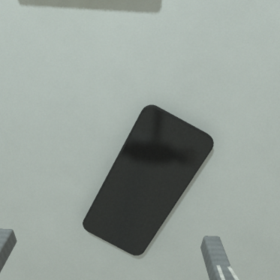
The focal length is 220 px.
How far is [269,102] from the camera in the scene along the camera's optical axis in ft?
0.59

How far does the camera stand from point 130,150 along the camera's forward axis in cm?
19.1

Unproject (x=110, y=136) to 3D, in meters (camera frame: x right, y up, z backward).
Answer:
(-0.028, 0.003, -0.198)

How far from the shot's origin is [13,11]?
18.0 centimetres

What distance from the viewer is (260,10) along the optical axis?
0.547ft

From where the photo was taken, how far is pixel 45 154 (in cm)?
20.8

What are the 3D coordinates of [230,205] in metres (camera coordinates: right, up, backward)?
(0.084, -0.061, -0.204)

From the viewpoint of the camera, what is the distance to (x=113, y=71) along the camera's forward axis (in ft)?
0.61

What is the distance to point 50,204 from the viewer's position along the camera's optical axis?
220 millimetres

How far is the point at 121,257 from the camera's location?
22.8cm

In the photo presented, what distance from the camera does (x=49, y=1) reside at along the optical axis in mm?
176
